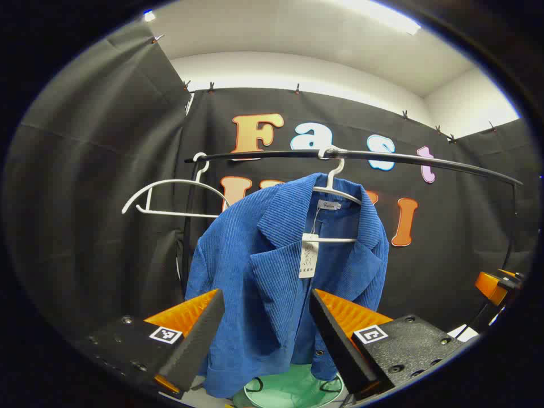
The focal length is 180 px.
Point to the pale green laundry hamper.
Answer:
[293, 391]

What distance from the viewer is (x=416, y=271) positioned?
827 millimetres

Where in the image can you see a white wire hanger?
(330,188)

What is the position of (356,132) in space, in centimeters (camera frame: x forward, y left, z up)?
(89.6, -49.1, 47.4)

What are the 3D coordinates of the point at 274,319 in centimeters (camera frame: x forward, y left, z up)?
(22.0, -0.4, -19.5)

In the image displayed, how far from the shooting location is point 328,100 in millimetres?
934

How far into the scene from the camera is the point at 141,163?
67.0 cm

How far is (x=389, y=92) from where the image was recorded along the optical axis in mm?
1008

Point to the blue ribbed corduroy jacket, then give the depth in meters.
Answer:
(281, 272), 0.231 meters

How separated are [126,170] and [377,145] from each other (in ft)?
4.244

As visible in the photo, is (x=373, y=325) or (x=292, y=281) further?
(x=292, y=281)

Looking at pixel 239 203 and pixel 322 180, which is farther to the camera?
pixel 322 180

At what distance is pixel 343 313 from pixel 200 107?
124.9cm

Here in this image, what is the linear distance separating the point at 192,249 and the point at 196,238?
76mm

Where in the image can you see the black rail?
(361,156)

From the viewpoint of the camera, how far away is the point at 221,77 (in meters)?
0.949

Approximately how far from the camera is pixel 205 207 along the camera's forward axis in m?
0.931

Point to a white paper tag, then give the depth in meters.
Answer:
[309,255], 0.313 meters

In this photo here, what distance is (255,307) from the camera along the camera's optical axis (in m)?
0.234

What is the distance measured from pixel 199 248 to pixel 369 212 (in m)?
0.308

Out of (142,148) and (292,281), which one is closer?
(292,281)

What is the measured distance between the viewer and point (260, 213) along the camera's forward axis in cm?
25.7
